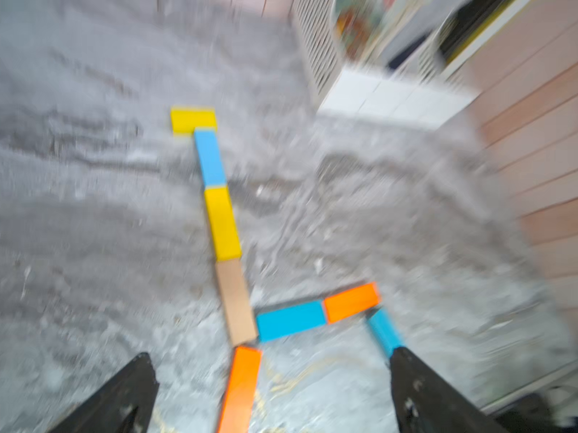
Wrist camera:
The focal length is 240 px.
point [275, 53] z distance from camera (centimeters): 46.5
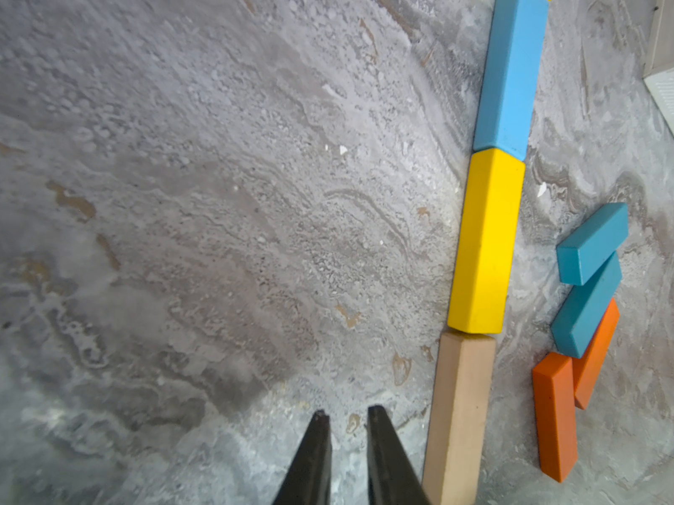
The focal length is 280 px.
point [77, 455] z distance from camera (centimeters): 8.3
